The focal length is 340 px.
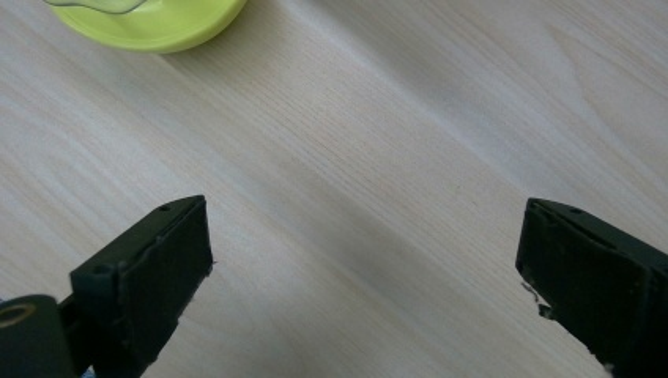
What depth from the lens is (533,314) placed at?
155 millimetres

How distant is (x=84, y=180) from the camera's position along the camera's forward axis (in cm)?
15.9

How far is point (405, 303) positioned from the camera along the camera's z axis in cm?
15.6

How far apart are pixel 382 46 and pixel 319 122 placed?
4.6 cm

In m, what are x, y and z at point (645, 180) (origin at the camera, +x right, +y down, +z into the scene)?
(0.143, -0.004, 0.156)

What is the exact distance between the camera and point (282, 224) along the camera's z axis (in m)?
0.157

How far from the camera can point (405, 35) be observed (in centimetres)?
15.8

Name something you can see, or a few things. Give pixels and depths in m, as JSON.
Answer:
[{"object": "yellow-green dish", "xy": [148, 24], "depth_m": 0.150}]

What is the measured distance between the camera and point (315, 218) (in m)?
0.157

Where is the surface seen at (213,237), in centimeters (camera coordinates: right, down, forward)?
(-5.5, 2.2, 15.8)

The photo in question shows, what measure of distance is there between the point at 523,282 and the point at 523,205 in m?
0.035

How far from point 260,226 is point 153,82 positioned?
84mm

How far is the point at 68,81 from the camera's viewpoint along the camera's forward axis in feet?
0.526

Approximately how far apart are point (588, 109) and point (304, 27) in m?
0.136

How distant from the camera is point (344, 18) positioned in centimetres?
15.9
